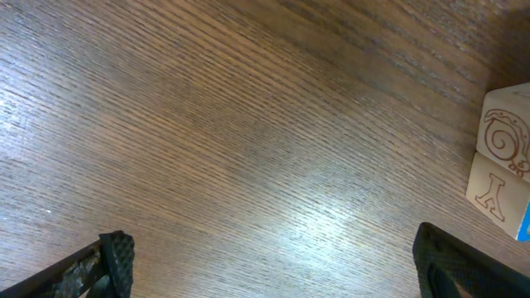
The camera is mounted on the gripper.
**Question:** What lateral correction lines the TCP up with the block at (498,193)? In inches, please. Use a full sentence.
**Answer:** The lateral offset of the block at (498,193) from the gripper fingertips is 4 in to the right.

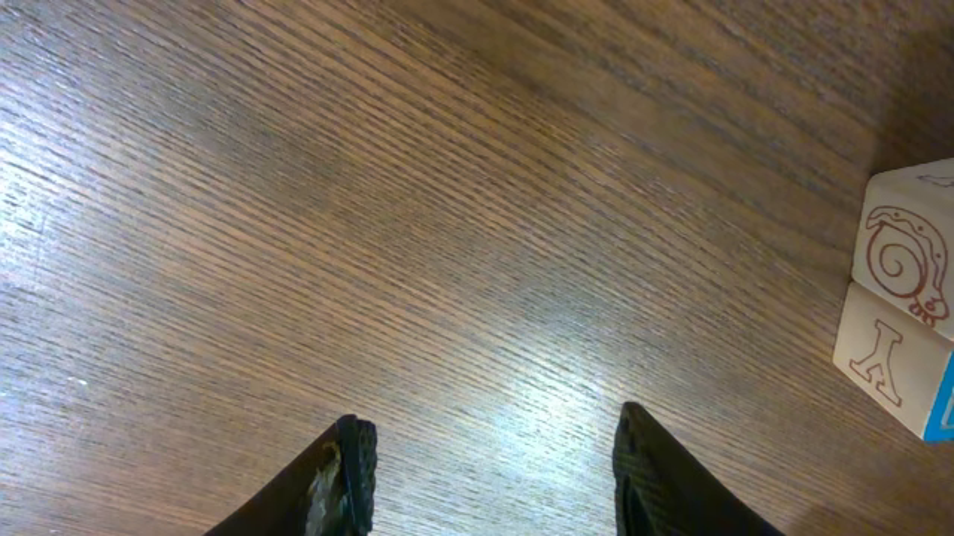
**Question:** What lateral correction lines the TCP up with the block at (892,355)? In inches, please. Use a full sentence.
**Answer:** The lateral offset of the block at (892,355) from the gripper fingertips is 4 in to the right.

